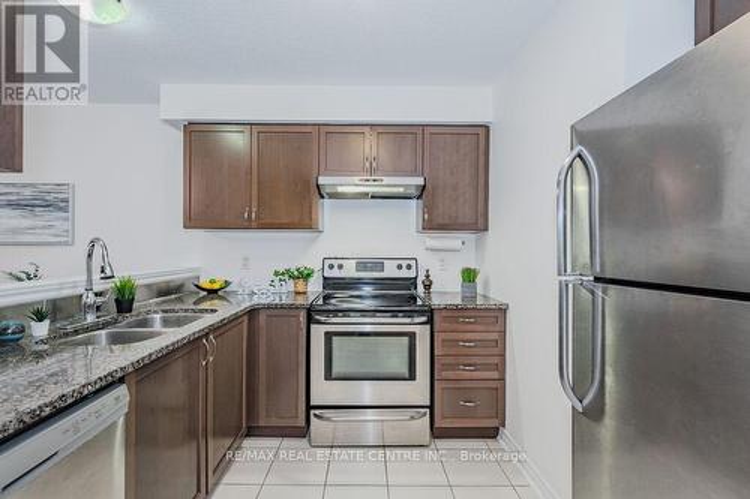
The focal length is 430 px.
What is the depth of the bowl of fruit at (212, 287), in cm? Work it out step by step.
Edge pixels: (193, 285), (231, 283)
Real size ~ 29.1 cm
Size in pixels = sqrt((231 - 193)**2 + (285 - 283)**2) = 38 px
Depth = focal length * real size / size in pixels = 430 * 29.1 / 38 = 329.3 cm
